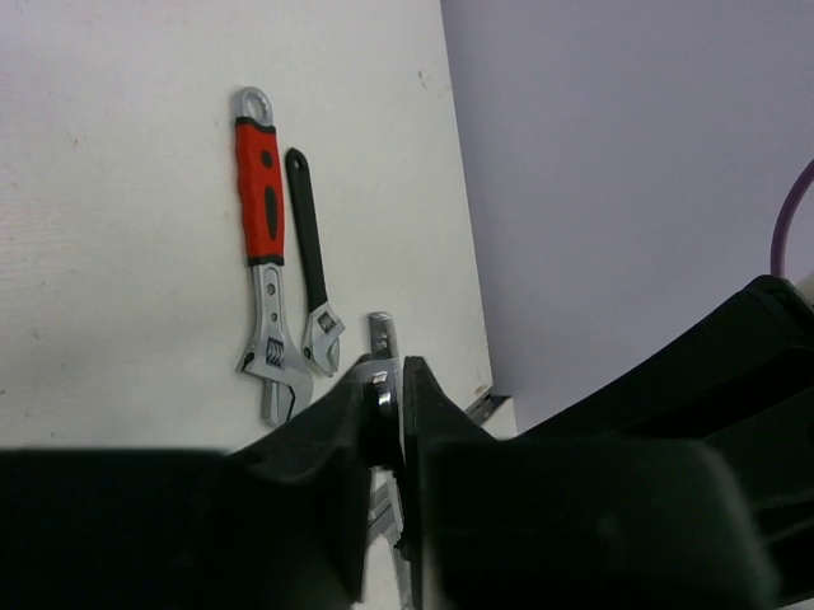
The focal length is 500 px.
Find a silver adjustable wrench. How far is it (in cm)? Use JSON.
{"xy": [323, 327], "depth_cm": 41.4}
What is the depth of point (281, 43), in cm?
40.8
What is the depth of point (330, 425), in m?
0.09
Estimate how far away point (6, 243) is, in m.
0.23
